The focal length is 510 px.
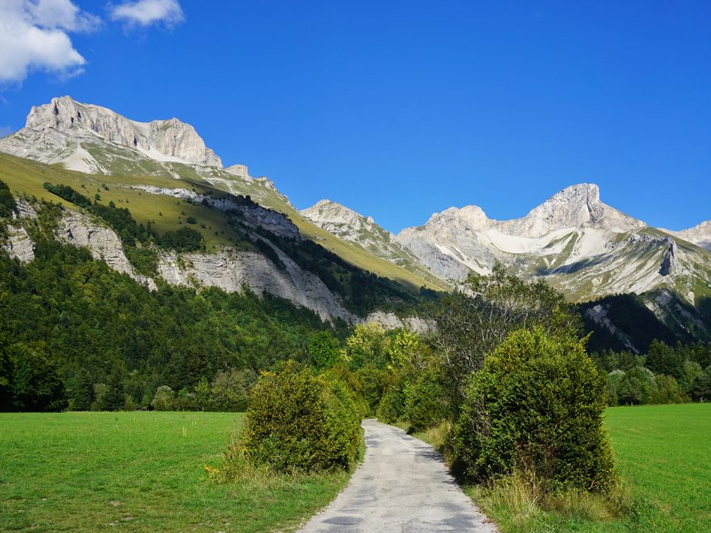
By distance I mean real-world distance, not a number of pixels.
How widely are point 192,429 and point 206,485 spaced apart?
36.0 meters

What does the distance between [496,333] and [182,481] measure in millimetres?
18571

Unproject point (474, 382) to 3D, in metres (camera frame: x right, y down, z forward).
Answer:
(5.26, 5.15, 22.62)

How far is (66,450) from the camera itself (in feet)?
106

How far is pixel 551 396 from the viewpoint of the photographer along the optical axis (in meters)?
16.8

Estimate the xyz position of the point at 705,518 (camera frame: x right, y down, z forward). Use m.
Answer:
(11.94, 8.60, 17.34)

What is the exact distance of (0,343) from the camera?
62870mm

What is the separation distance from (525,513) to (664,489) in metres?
13.3

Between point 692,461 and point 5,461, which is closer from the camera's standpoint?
point 5,461

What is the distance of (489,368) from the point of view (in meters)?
21.5

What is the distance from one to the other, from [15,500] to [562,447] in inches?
719

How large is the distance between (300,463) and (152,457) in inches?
595

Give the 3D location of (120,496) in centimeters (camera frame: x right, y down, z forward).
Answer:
(-869, 855, 1914)

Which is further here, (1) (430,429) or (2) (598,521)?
(1) (430,429)

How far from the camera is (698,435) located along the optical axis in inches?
2083

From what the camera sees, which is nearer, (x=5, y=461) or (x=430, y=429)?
(x=5, y=461)

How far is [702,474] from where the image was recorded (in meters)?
29.1

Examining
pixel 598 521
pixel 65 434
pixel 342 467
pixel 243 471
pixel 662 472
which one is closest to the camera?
pixel 598 521

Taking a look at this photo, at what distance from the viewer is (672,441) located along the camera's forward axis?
4771cm

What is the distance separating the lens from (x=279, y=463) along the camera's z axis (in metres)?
20.9

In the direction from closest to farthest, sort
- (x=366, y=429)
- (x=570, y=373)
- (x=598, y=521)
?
(x=598, y=521), (x=570, y=373), (x=366, y=429)

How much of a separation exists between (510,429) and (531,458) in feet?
3.64

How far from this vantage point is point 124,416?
240ft
